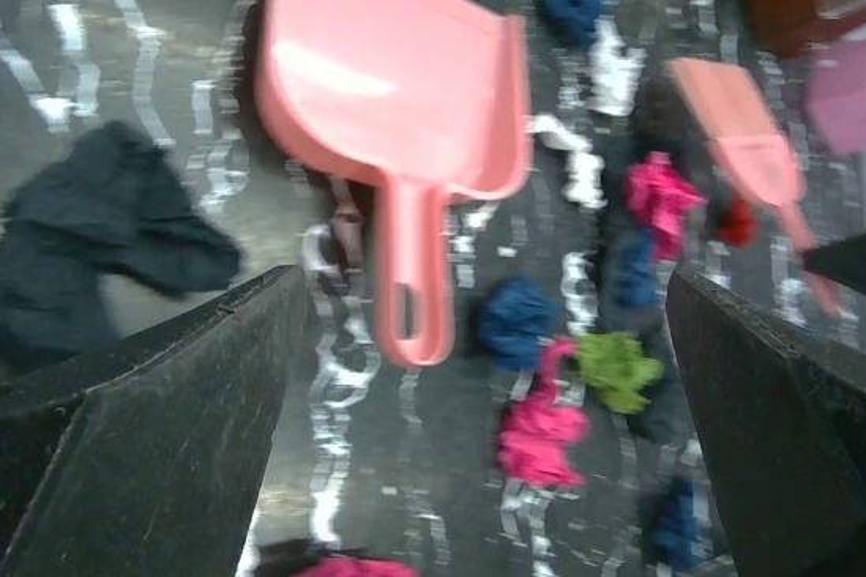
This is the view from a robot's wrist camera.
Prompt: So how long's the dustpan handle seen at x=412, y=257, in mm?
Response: Roughly 77 mm.

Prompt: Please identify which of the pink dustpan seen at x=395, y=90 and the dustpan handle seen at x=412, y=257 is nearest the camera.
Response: The dustpan handle.

